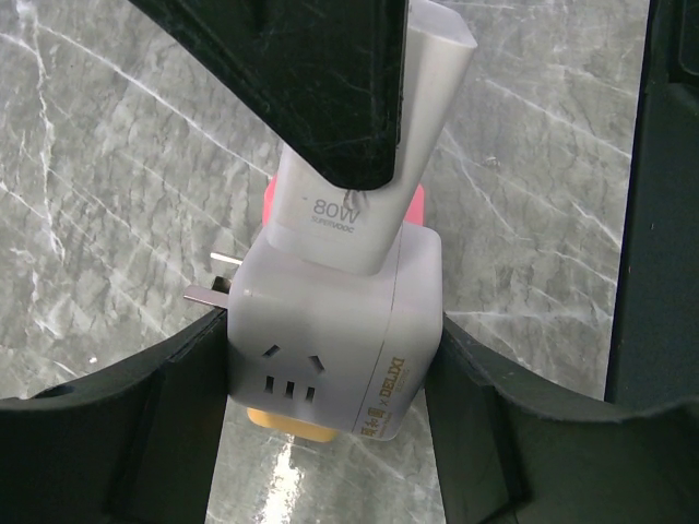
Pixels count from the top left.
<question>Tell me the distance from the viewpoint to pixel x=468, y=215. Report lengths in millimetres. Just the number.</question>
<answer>232</answer>
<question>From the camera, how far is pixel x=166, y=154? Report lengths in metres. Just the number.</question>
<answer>0.27</answer>
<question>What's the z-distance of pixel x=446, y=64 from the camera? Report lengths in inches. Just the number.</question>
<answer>3</answer>
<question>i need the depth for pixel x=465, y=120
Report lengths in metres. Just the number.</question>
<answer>0.25</answer>
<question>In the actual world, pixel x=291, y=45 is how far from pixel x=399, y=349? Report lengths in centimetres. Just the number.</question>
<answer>7</answer>
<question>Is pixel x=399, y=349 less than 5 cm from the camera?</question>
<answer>no</answer>
